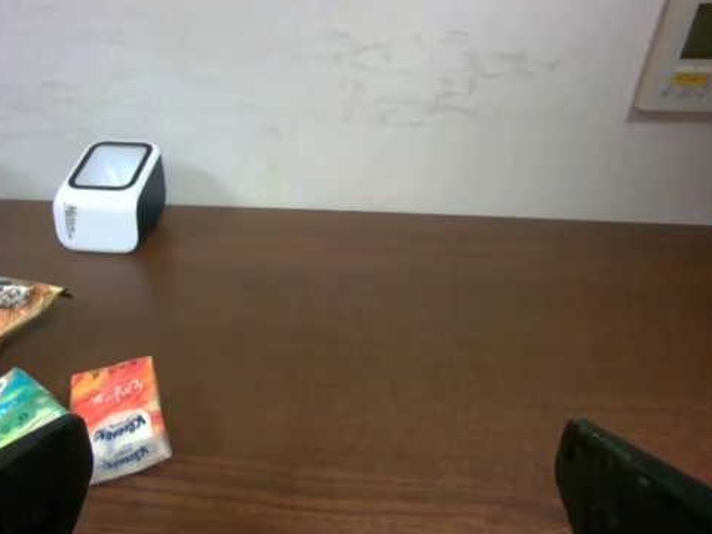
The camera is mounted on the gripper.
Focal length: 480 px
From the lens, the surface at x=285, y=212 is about 620 mm away.
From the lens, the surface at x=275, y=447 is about 301 mm away.
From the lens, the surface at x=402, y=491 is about 280 mm away.
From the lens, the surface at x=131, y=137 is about 582 mm away.
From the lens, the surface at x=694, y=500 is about 66 mm away.
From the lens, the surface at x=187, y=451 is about 292 mm away.
